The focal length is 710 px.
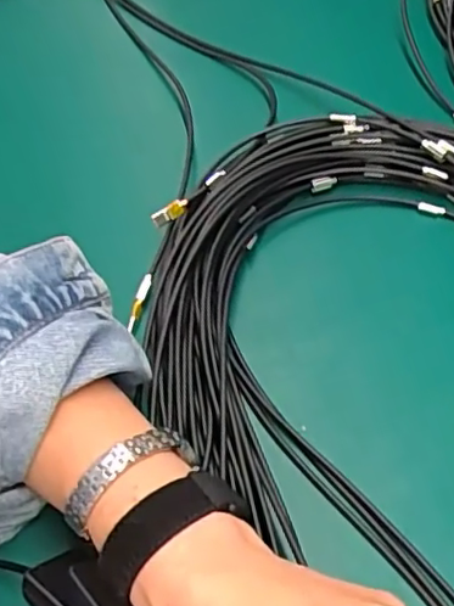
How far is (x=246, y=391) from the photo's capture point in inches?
15.47

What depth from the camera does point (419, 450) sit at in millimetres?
369

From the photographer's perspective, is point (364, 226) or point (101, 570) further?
point (364, 226)

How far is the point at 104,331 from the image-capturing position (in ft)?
1.135

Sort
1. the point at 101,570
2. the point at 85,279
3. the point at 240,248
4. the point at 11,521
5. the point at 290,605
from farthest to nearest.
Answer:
1. the point at 240,248
2. the point at 85,279
3. the point at 11,521
4. the point at 101,570
5. the point at 290,605

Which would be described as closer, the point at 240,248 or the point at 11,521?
the point at 11,521

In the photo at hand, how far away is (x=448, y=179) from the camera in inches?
17.90

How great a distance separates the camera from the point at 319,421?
0.379 m

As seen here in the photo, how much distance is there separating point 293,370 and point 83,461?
0.141 metres

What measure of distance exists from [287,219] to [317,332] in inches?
3.31

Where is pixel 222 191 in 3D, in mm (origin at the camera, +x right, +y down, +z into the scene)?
(-3, -70, 451)

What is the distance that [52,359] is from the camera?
0.317 meters

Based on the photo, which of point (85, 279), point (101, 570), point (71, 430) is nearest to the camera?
point (101, 570)

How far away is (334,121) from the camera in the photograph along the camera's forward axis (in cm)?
46.9

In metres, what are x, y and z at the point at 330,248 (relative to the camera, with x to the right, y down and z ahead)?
(0.066, -0.034, 0.448)

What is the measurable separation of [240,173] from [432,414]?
19.5 cm

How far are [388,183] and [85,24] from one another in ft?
1.019

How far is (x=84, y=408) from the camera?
0.320 m

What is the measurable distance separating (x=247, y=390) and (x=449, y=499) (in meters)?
0.121

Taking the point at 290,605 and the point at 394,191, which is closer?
the point at 290,605

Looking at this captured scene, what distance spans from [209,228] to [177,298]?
5.4 centimetres

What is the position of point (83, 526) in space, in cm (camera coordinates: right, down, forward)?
(-5.9, 9.3, 29.7)

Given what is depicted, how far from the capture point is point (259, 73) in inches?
21.47
